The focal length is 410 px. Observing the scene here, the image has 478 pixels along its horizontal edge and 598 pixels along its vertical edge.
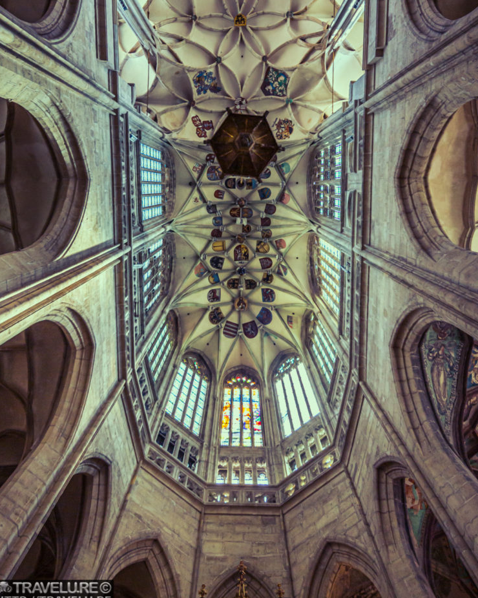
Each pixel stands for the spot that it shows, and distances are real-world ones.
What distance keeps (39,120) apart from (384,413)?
31.8 feet

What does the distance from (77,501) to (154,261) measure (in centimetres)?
940

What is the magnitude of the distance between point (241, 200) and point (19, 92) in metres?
14.8

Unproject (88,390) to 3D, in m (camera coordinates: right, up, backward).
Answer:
(-3.34, -2.01, -9.14)

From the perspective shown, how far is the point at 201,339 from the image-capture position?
868 inches

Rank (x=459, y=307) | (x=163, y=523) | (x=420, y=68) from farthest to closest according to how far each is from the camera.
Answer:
(x=163, y=523) > (x=420, y=68) > (x=459, y=307)

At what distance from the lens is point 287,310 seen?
864 inches

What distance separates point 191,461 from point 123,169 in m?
10.5

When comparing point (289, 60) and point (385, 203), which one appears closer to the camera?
point (385, 203)

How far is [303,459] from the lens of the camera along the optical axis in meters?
14.9

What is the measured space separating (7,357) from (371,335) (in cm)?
927

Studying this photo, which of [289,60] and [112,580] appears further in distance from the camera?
[289,60]

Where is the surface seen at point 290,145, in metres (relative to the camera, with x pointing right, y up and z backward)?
(2.38, 7.14, -19.05)

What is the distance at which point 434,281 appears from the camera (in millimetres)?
7296

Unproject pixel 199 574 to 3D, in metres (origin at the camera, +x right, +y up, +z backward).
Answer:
(-1.05, -7.41, -11.16)

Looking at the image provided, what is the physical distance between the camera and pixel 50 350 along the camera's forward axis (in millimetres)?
9553

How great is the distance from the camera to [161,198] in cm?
1778

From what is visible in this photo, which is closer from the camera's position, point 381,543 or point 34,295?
point 34,295

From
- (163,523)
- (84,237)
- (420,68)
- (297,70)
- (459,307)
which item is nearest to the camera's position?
(459,307)

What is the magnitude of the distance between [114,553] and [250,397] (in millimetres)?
10980

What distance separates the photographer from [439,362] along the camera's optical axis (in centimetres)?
876

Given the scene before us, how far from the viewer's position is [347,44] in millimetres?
15359

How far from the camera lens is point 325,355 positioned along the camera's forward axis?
1739cm
